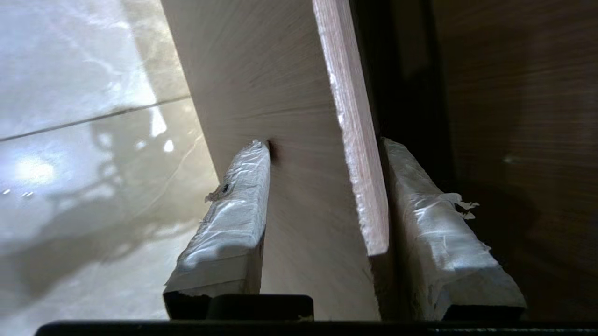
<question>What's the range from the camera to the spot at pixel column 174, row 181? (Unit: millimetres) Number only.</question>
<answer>424</answer>
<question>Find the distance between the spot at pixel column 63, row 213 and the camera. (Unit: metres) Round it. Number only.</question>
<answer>0.38</answer>
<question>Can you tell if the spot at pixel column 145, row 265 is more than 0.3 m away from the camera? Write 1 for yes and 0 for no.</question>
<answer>1</answer>
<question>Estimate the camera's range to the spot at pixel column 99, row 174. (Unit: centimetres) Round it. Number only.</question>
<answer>39</answer>
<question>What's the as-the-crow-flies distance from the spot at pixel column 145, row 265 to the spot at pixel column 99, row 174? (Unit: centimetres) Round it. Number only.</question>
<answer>14</answer>
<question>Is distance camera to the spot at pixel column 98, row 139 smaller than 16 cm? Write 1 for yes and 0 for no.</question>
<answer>0</answer>
